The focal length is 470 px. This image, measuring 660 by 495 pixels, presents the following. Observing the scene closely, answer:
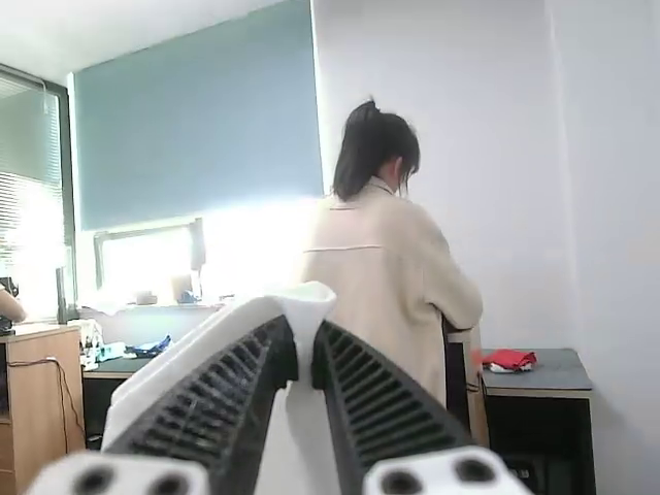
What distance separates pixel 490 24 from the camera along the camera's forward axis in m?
1.81

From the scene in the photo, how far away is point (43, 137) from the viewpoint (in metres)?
2.97

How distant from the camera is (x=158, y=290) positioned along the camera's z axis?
280.4cm

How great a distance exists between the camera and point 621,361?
160.1 centimetres

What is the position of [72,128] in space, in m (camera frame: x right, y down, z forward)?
(-1.614, -0.726, 3.022)

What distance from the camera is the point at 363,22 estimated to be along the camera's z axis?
6.698ft

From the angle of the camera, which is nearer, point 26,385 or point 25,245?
point 26,385

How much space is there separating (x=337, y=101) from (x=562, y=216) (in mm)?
1043

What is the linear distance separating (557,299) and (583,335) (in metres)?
0.15

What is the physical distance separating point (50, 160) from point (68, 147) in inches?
5.36

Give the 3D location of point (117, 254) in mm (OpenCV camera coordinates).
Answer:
(-1293, 79, 2935)

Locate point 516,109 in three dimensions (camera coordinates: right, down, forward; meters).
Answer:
(0.724, -0.498, 1.780)

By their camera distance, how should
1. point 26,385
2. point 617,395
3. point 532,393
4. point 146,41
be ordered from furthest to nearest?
point 146,41
point 26,385
point 617,395
point 532,393

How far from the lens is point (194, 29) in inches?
100.44

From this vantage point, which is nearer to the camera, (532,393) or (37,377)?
(532,393)

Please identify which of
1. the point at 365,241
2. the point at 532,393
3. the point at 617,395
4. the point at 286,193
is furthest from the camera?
the point at 286,193

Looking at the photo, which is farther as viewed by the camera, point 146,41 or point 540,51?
point 146,41

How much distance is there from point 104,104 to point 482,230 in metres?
2.35

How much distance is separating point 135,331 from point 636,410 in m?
2.52

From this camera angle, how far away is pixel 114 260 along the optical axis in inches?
115.91

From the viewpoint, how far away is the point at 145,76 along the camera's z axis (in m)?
2.72

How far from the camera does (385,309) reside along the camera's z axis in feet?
3.46

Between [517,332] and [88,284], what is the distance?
2543 millimetres
